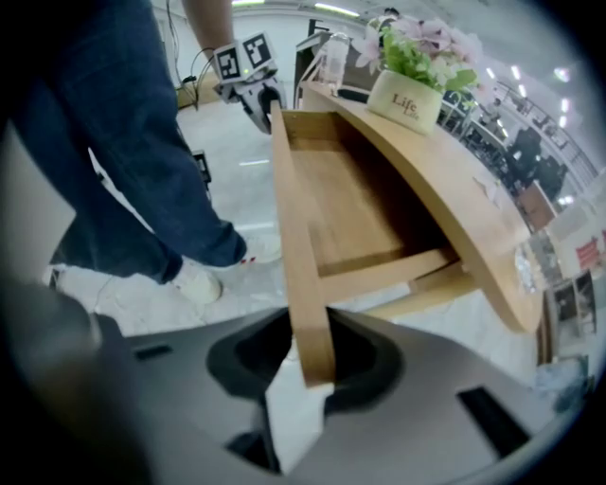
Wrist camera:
Estimate the real-world distance between point 211,120 and point 257,196. Measure in cm. Round it. Just the number.
176
What is the direct line distance between point 267,201 and point 241,111, in cm? Round it. Just the number.
193
I'm trying to figure out how much farther back point 267,201 is than point 182,312. Any idea, in cm? Round it. Just the number.
27
How much distance separates the camera from point 240,177, in cm? Round it. Just the number.
77
point 257,196 further than 50 centimeters from cam
(yes/no)
Yes
